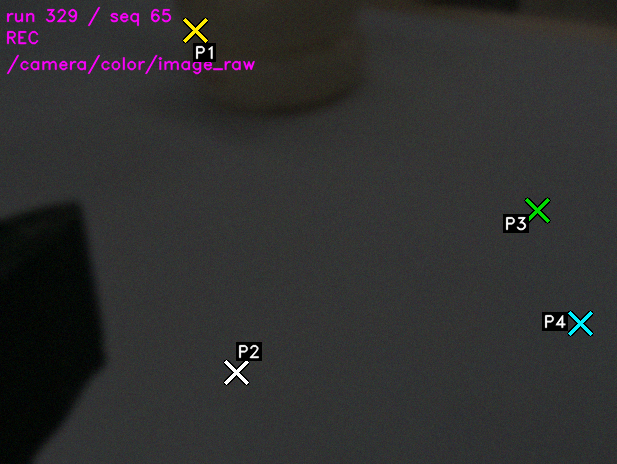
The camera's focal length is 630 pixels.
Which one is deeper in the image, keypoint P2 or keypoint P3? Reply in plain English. Keypoint P3 sits farther back.
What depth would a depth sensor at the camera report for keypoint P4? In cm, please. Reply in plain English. 19.0 cm, roughly.
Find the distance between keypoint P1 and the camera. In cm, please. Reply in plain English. Around 33.5 cm.
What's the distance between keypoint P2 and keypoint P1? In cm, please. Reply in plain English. That's roughly 20.9 cm.
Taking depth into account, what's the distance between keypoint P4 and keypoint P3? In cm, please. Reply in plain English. Around 6.6 cm, point to point.
